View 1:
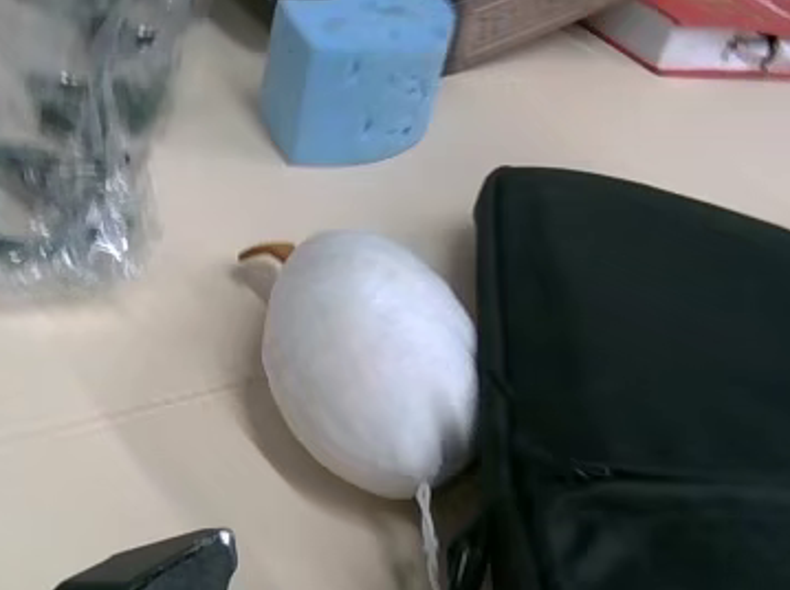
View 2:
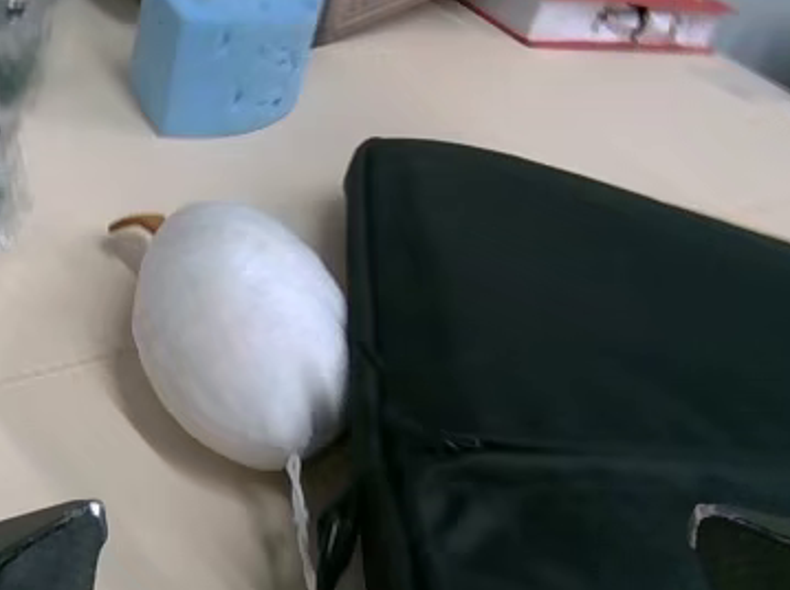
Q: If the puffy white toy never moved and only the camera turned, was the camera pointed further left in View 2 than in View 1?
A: no
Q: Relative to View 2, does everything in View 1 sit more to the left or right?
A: right
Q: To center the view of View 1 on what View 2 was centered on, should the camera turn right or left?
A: right
